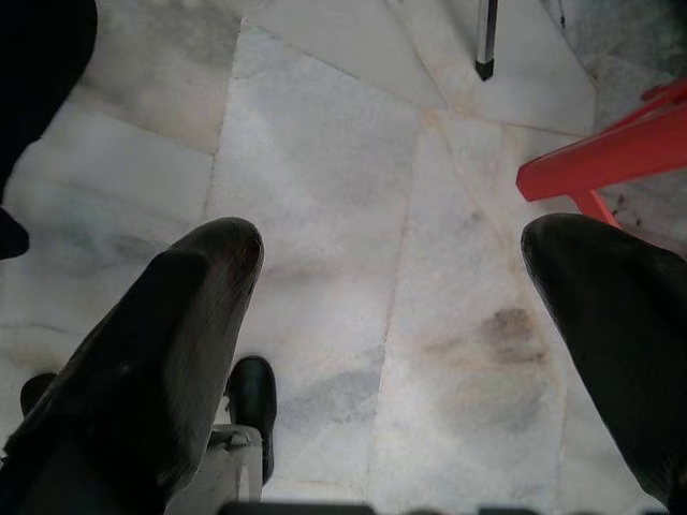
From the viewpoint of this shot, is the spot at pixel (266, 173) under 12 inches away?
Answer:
no
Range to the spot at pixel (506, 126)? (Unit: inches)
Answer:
approximately 29.6 inches
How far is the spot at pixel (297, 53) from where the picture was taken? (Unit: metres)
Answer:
approximately 0.723 metres
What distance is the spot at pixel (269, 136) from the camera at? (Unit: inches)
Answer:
approximately 27.9 inches
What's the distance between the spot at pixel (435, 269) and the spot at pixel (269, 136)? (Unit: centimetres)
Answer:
approximately 35.0 centimetres
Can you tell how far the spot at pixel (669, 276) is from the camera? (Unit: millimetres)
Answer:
approximately 66 millimetres
